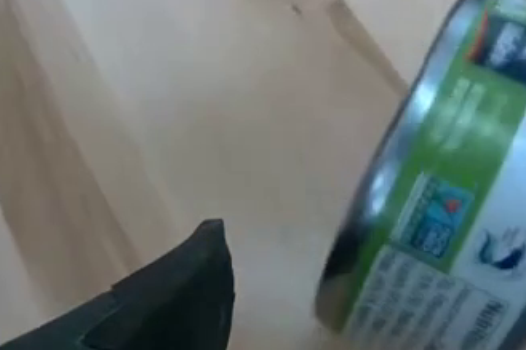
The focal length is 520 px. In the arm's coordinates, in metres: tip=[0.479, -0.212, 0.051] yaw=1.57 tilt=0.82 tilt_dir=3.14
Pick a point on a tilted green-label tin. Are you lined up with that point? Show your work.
Tilted green-label tin: at (490, 187)
Spot straight below the gripper: (378, 248)
Error right in the image ≈ 0.013 m
Error up in the image ≈ -0.001 m
Image right, in the arm's axes = (cos(yaw), sin(yaw)) = (cos(1.57), sin(1.57)) = (0.001, 1.000)
Image up, in the arm's axes = (-sin(yaw), cos(yaw)) = (-1.000, 0.001)
Move = error right × image right + error up × image up = 0.013 × (0.001, 1.000) + (-0.001) × (-1.000, 0.001) = (0.001, 0.013) m
New position = tip + move = (0.479, -0.212) + (0.001, 0.013) = (0.480, -0.199) m
Length of the move = √(0.001² + 0.013²) = 0.013 m
Lined up (within 0.02 m)? 0.013 < 0.02, so yes
